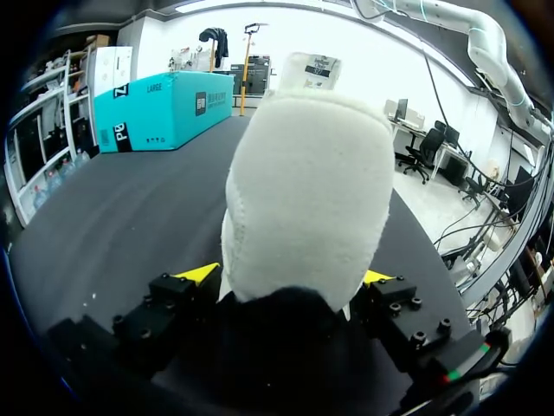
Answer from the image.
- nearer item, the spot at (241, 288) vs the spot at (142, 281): spot at (241, 288)
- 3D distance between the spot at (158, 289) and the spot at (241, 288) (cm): 4
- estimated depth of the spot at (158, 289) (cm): 6
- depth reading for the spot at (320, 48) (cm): 210
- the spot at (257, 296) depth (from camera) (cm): 6
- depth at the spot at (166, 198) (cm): 18
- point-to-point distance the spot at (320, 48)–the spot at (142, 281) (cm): 329
